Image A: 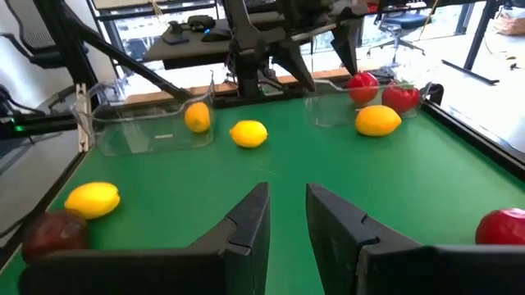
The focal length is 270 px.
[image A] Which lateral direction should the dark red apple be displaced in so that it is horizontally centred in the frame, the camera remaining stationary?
right
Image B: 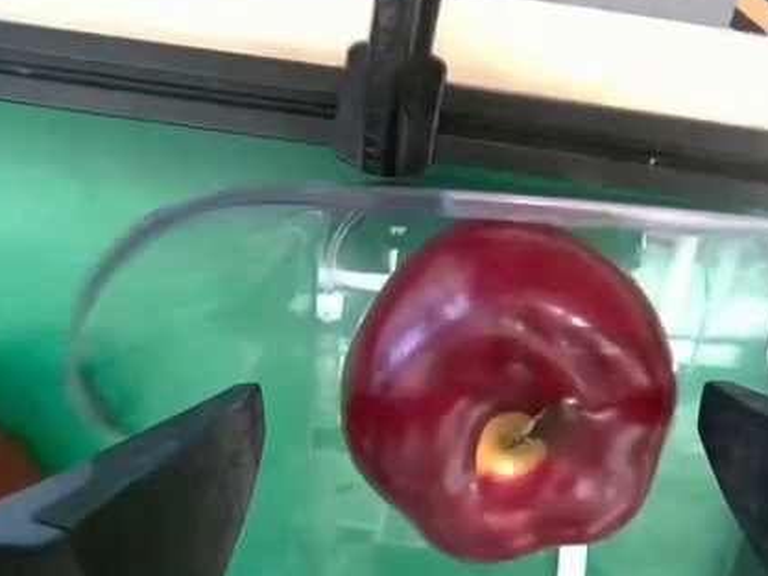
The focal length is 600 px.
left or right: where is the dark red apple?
right
